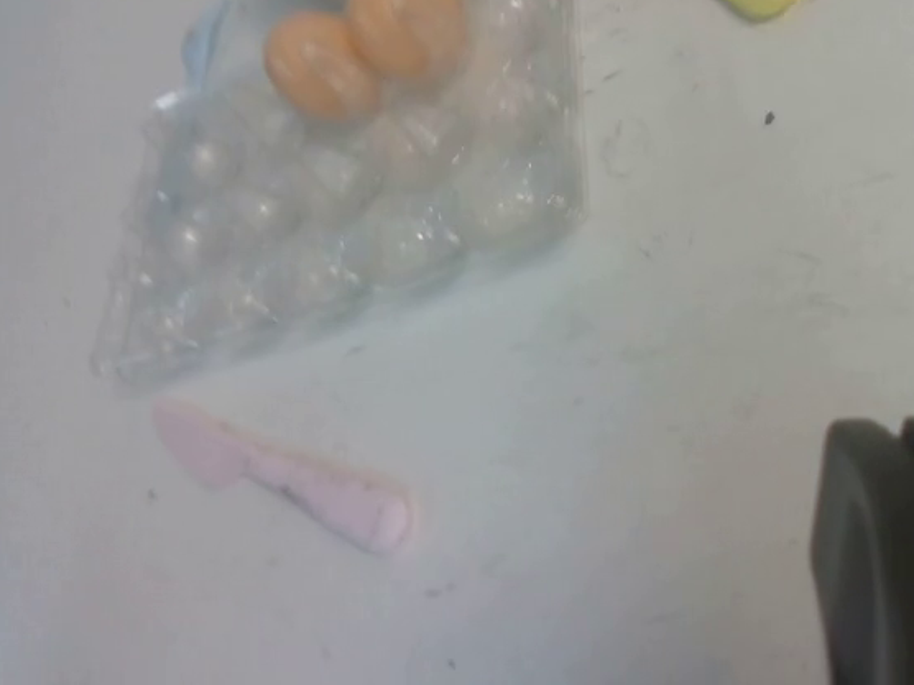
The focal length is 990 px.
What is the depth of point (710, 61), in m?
0.35
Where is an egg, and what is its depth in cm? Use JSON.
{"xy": [314, 68], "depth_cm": 42.0}
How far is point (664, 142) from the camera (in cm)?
34.5
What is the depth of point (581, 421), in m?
0.32
